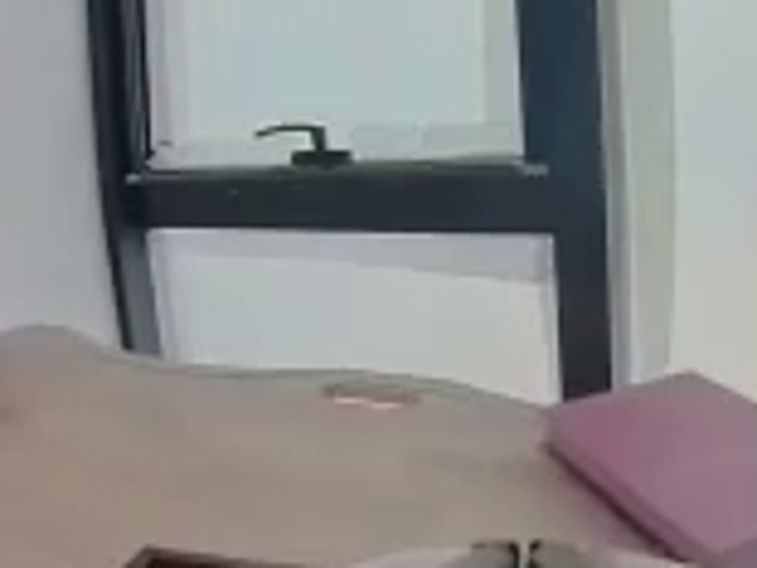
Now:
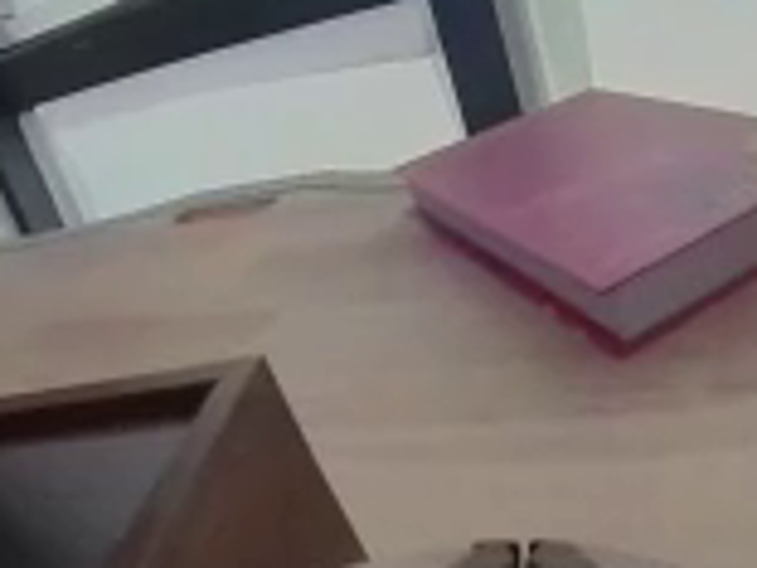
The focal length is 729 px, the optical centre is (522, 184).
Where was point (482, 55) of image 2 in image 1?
[587, 300]
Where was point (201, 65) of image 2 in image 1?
[330, 240]
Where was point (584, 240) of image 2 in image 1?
[697, 513]
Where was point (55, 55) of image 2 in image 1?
[201, 193]
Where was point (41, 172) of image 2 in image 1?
[154, 288]
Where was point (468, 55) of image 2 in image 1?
[575, 296]
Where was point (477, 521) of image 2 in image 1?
out of view
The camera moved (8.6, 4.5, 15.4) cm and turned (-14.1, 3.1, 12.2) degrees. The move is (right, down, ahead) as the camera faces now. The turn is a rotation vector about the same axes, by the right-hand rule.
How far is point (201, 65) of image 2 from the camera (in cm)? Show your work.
Same point in image 1: (330, 240)
Lens distortion: too large to triangulate
Depth ≈ 100.3 cm
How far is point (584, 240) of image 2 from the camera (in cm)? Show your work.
Same point in image 1: (697, 513)
Lens distortion: too large to triangulate
Depth ≈ 30.5 cm
